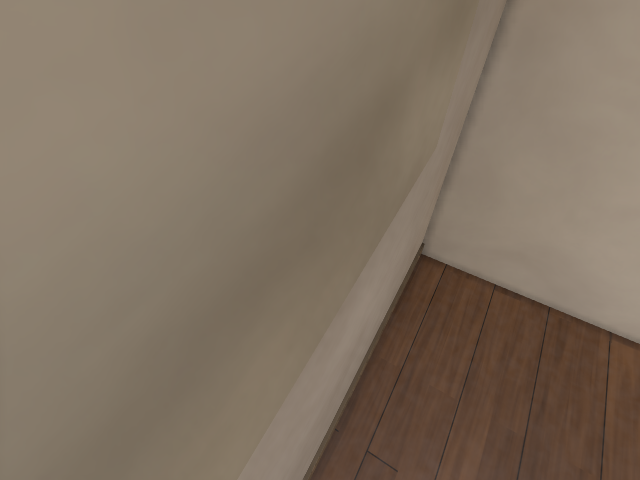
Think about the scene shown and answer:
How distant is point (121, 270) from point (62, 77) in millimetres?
58

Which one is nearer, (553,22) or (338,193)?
(338,193)

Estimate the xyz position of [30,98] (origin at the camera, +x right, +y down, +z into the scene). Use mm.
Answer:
(-63, -31, 69)

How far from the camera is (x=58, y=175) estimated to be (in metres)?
0.079

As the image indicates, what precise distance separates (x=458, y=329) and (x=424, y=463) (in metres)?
0.551

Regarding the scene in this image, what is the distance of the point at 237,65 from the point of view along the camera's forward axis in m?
0.114

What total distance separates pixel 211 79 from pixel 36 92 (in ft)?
0.166

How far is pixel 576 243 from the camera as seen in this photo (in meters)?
1.170

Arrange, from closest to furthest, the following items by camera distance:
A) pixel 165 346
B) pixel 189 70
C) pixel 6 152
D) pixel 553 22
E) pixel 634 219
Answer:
pixel 6 152 < pixel 189 70 < pixel 165 346 < pixel 553 22 < pixel 634 219

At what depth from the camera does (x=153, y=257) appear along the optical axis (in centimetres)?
11.5

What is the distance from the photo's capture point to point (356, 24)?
0.176m

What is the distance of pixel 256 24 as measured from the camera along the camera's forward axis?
0.376ft

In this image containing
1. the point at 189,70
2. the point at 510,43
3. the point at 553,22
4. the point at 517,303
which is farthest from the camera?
the point at 517,303

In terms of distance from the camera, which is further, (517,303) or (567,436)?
(517,303)

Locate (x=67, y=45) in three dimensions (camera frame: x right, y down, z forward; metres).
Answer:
(-0.056, -0.043, 0.071)

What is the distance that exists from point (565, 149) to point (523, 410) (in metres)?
0.967

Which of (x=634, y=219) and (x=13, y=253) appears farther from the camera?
(x=634, y=219)

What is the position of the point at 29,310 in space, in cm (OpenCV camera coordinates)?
(-7.8, 1.9, 8.5)

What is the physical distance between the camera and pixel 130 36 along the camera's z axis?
0.265 feet

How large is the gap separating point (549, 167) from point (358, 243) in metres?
0.987

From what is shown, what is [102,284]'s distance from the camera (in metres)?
0.102

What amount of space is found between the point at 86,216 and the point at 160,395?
0.340 feet

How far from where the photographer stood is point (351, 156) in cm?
24.8
